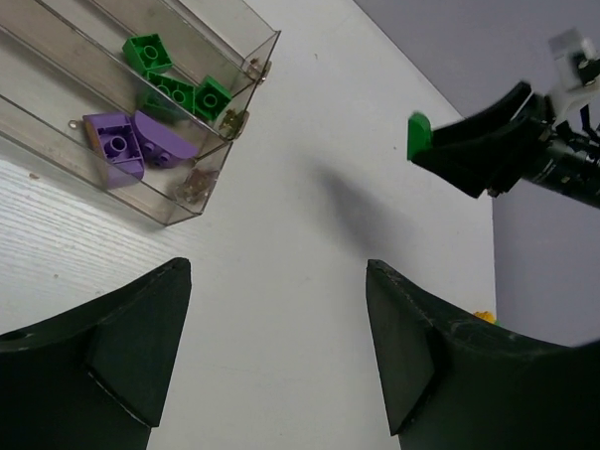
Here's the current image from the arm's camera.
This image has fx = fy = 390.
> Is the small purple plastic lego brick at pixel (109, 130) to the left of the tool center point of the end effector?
yes
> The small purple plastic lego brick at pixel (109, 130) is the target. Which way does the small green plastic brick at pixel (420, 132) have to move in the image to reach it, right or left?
left
